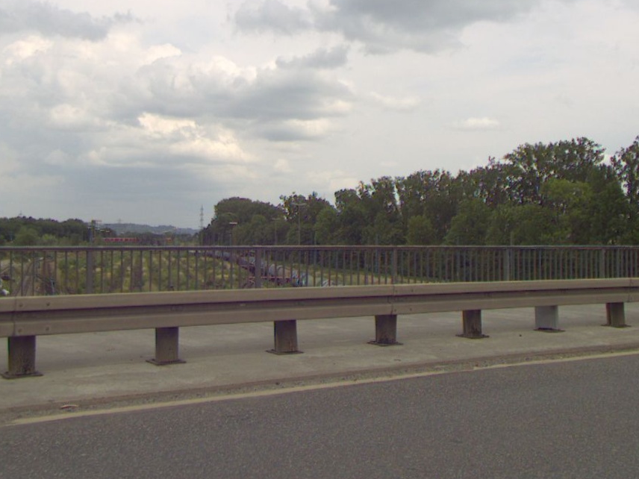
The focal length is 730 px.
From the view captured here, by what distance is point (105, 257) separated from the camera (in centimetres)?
909

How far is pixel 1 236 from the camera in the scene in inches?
331

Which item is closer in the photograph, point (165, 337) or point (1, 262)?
point (165, 337)

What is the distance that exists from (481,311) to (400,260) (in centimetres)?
166

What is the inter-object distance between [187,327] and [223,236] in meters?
2.06

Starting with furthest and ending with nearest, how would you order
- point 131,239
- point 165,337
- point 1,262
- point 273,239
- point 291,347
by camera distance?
point 273,239 → point 131,239 → point 1,262 → point 291,347 → point 165,337

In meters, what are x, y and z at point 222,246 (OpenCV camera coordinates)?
(-1.35, 0.09, 10.07)

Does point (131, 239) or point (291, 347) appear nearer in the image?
point (291, 347)

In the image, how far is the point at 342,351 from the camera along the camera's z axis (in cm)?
729

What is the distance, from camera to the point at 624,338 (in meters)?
9.22

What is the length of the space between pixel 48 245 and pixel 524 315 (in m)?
6.44

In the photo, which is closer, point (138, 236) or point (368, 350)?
point (368, 350)

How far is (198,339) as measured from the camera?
7.58 metres

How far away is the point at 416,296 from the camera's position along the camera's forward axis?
318 inches

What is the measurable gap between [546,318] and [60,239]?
6163mm

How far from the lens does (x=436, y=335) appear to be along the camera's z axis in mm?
8403

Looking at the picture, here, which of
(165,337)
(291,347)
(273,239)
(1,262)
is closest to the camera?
(165,337)

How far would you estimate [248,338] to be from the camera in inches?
303

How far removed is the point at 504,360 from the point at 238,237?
166 inches

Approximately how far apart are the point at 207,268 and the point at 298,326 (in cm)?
189

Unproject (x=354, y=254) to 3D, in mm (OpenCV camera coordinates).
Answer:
(507, 218, 11490)

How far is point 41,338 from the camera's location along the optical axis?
7323 mm

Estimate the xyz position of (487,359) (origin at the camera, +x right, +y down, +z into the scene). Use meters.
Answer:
(1.64, 1.13, 7.56)
